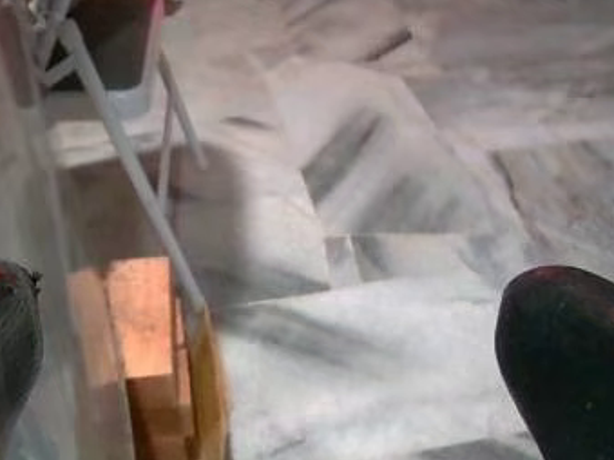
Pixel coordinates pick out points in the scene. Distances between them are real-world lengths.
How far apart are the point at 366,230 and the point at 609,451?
124.9 cm

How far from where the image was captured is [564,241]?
1322mm

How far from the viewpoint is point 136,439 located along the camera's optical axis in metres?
0.89

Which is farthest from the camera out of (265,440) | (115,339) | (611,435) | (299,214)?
(299,214)

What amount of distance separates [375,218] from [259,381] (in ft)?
1.39

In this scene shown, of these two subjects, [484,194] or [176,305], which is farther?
[484,194]

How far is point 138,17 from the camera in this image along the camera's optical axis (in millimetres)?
1097

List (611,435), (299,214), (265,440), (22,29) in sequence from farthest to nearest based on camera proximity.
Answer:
1. (299,214)
2. (265,440)
3. (22,29)
4. (611,435)

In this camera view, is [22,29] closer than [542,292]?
No

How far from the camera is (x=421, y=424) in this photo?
40.16 inches

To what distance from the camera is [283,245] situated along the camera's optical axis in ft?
4.24

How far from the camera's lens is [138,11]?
1.11 m

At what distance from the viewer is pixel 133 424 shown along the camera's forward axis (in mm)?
874

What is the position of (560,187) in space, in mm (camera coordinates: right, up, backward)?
(471, 78, -1442)

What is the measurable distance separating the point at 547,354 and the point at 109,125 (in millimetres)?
896

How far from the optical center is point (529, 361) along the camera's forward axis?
0.10 meters

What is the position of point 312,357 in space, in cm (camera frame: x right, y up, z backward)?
(0.6, -19.1, -110.1)

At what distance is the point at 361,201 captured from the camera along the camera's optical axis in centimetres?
139.2

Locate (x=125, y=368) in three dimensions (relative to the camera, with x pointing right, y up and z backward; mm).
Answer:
(-211, -162, -836)

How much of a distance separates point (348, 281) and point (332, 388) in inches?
8.76

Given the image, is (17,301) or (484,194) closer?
(17,301)

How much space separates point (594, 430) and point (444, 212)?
131.0 centimetres

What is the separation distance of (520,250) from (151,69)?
0.70 meters
